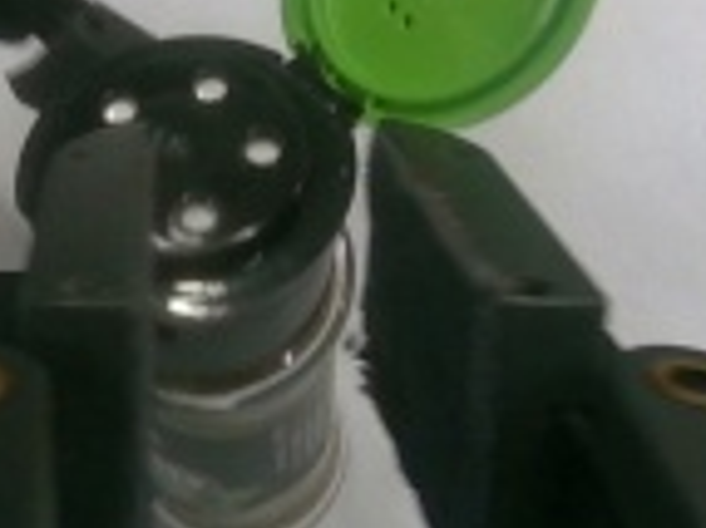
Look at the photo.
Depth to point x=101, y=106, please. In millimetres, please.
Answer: 119 millimetres
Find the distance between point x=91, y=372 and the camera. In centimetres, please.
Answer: 7.4 centimetres
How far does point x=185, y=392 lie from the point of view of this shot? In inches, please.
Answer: 5.5 inches
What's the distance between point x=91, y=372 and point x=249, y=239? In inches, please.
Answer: 1.6 inches
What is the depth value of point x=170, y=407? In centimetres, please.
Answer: 14.2 centimetres
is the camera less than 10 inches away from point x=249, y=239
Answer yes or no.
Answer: yes
